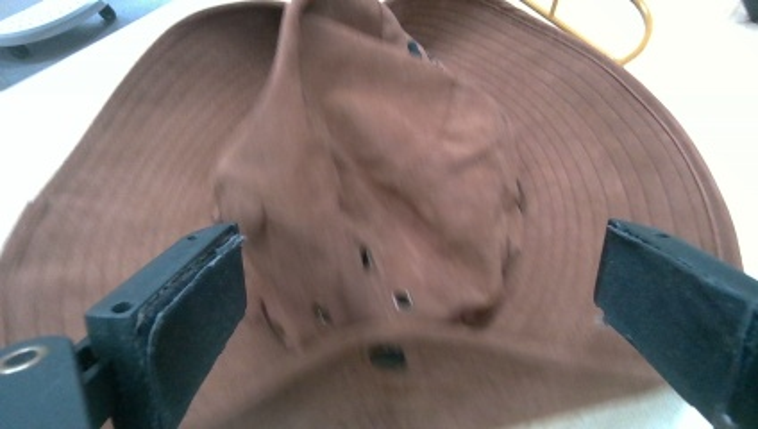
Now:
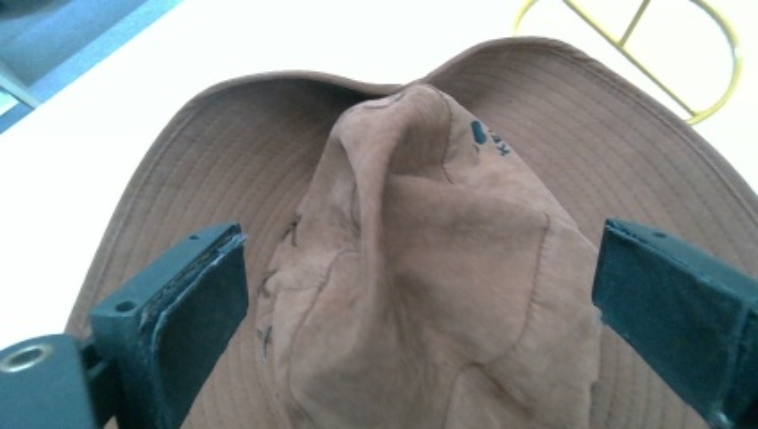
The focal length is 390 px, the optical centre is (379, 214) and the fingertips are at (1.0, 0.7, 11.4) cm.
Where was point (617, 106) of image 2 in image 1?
[540, 45]
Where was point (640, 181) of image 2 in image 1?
[561, 99]
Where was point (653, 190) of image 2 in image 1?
[571, 105]
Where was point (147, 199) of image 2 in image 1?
[126, 110]
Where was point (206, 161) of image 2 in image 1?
[183, 84]
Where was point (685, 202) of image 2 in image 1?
[597, 110]
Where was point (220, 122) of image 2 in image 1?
[198, 50]
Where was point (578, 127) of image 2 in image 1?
[509, 65]
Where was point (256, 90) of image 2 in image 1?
[231, 22]
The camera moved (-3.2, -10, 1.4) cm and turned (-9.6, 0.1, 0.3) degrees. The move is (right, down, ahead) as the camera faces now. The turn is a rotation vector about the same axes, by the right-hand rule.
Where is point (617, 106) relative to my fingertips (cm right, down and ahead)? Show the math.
Match in image 1: (540, 45)
Lens distortion: small
With the camera's turn undone = (540, 45) rotated by (9.6, -0.1, -0.3) degrees = (553, -40)
Parallax in y = -40 - 106 = -146 px
Pixels from centre = -40 - 214 = -254 px
Depth = (focal length · move down - pixels from centre · move ahead) / parallax = (390 · (-10) - (-254) · 1.4) / (-146) = (-3900 - (-355.6)) / (-146) = -3544.4 / (-146) = 24.3 cm
Right of the camera ≈ 15.1 cm
Down from the camera ≈ -6.8 cm
Offset = (right, down, depth) - fingertips = (15.1, -6.8, 24.3) - (1.0, 0.7, 11.4) = (14.1, -7.5, 12.9) cm
Between the fingers? no
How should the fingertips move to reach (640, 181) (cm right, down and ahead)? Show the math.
Match in image 1: (561, 99)
Lens distortion: small
With the camera's turn undone = (561, 99) rotated by (9.6, -0.1, -0.3) degrees = (572, 23)
Parallax in y = 23 - 181 = -158 px
Pixels from centre = 23 - 214 = -191 px
Depth = (focal length · move down - pixels from centre · move ahead) / parallax = (390 · (-10) - (-191) · 1.4) / (-158) = (-3900 - (-267.4)) / (-158) = -3632.6 / (-158) = 23.0 cm
Right of the camera ≈ 15.6 cm
Down from the camera ≈ -2.0 cm
Offset = (right, down, depth) - fingertips = (15.6, -2.0, 23.0) - (1.0, 0.7, 11.4) = (14.6, -2.7, 11.6) cm
Between the fingers? no
